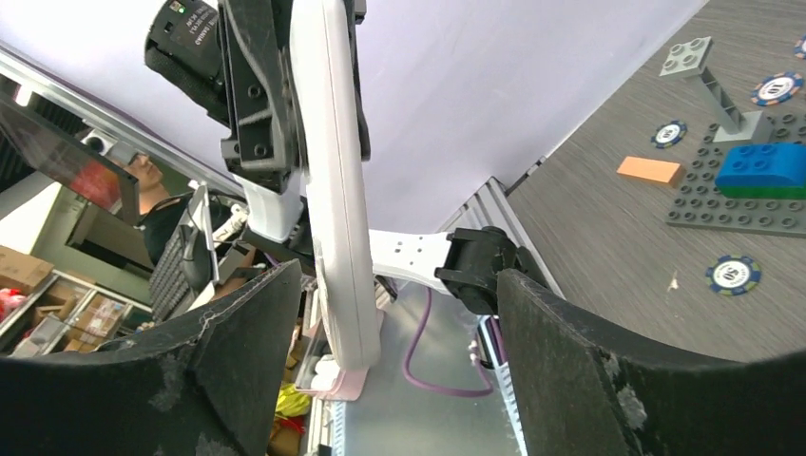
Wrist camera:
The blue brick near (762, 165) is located 14.5 inches from the end effector's fingertips.
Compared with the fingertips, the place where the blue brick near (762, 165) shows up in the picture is higher.
